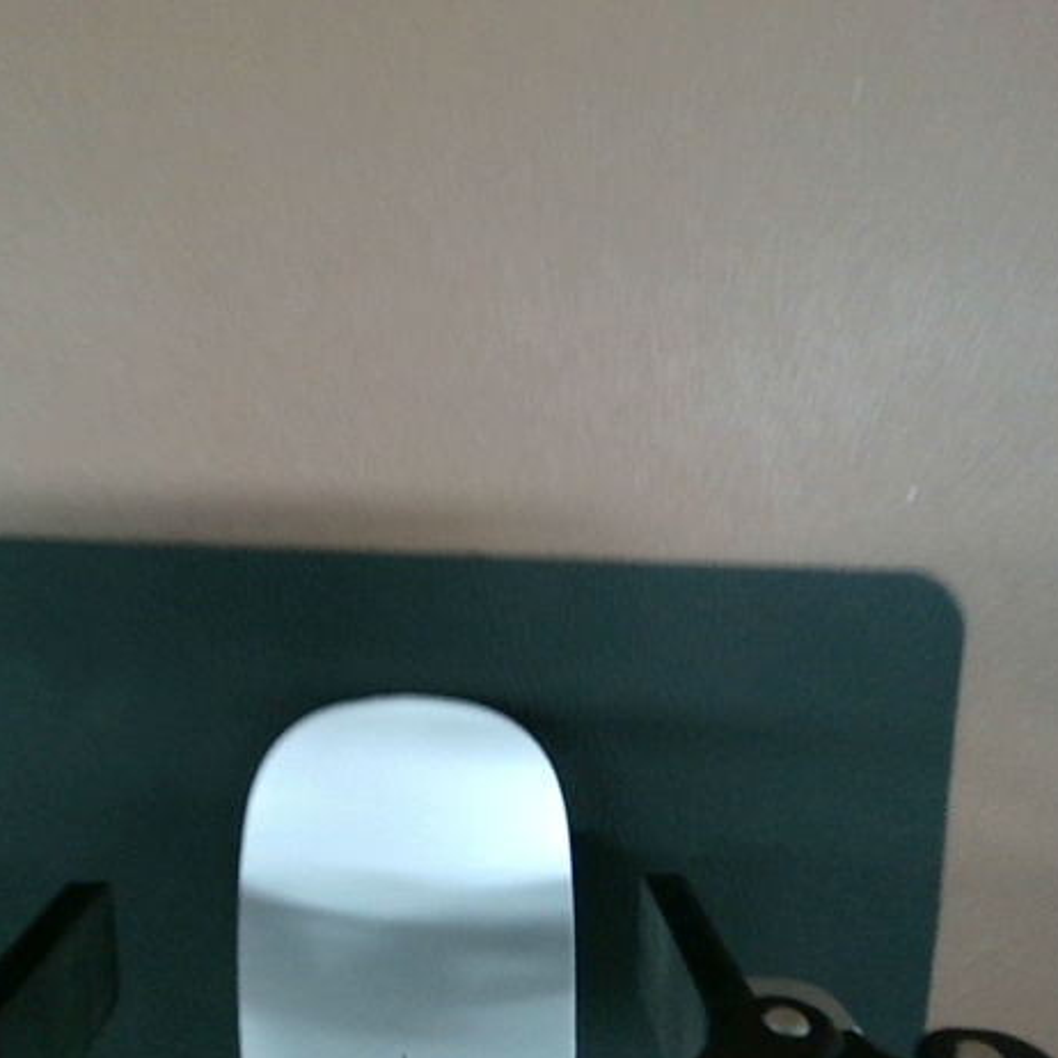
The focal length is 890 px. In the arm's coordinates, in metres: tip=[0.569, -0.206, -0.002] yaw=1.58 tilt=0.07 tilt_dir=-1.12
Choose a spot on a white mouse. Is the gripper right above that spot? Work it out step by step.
White mouse: pixel (404, 880)
Spot straight below the gripper: (382, 895)
Error right in the image: about 0.005 m
Error up in the image: about 0.009 m
Image right, in the arm's axes = (cos(yaw), sin(yaw)) = (cos(1.58), sin(1.58)) = (-0.009, 1.000)
Image up, in the arm's axes = (-sin(yaw), cos(yaw)) = (-1.000, -0.009)
Move = error right * image right + error up * image up = 0.005 * (-0.009, 1.000) + 0.009 * (-1.000, -0.009) = (-0.009, 0.005) m
Goal = tip + move = (0.569, -0.206) + (-0.009, 0.005) = (0.560, -0.201) m
Length of the move = sqrt((-0.009)^2 + 0.005^2) = 0.010 m
Lined up (within 0.02 m)? 0.010 < 0.02, so yes
